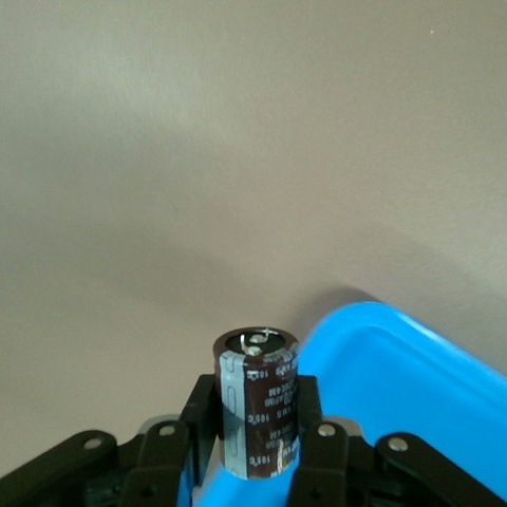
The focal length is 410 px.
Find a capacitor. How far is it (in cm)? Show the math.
Position in the image: (256, 358)
Edges: (255, 327), (256, 477)
Size in pixels = sqrt((256 - 255)^2 + (477 - 327)^2) = 150 px
Real size ≈ 5.1 cm
Distance = focal length * real size / size in pixels = 410 * 5.1 / 150 = 13.9 cm
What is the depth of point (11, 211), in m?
0.29
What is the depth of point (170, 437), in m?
0.11
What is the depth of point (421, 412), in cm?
27.4
